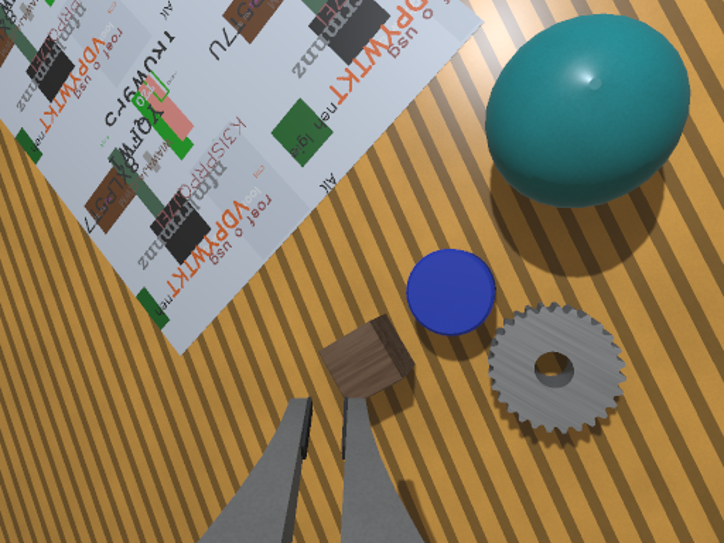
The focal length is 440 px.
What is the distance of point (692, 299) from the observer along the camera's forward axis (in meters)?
0.16

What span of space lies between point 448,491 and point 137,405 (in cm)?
16.8

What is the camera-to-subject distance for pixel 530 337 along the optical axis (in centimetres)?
15.8

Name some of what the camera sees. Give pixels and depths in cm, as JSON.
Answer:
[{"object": "gear", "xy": [566, 388], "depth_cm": 15.5}, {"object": "cube", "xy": [368, 359], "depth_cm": 16.9}, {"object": "ball", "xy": [587, 111], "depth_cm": 11.5}, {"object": "cylinder", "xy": [451, 292], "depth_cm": 16.2}]

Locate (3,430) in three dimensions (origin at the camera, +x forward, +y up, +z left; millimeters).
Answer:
(273, -99, 223)

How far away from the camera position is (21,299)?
0.26 m

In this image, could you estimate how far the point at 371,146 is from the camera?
0.19m

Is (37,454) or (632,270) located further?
(37,454)

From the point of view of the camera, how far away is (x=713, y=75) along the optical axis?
153 millimetres

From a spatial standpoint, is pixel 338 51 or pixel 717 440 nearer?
pixel 717 440

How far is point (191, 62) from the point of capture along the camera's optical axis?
22.0 cm

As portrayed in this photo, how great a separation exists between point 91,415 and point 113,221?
111 millimetres

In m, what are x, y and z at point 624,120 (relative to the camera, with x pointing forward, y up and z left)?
(0.114, 0.039, -0.068)

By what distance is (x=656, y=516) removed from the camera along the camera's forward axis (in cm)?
16.3

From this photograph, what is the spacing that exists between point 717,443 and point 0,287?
37.0 centimetres

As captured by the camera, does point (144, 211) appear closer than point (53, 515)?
Yes

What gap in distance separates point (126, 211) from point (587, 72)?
223 mm

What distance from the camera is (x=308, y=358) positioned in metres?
0.20
